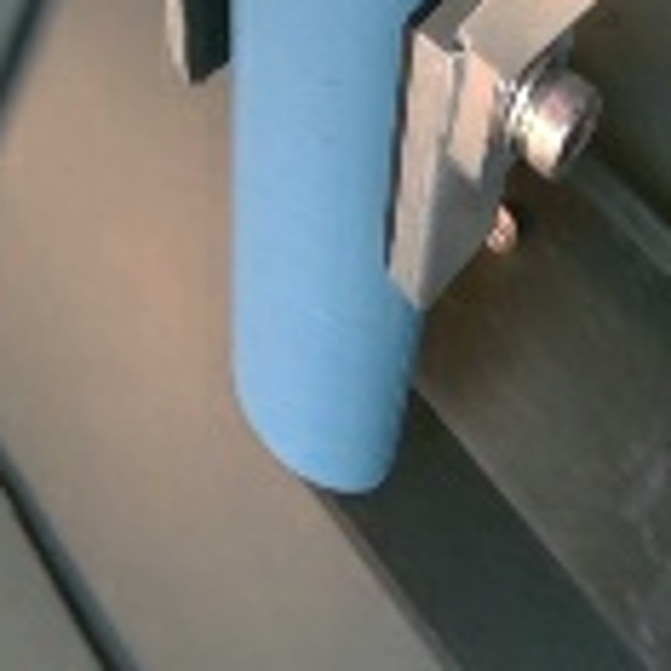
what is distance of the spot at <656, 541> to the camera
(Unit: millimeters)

247

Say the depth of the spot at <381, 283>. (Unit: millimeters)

149

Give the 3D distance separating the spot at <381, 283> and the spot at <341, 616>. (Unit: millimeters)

170

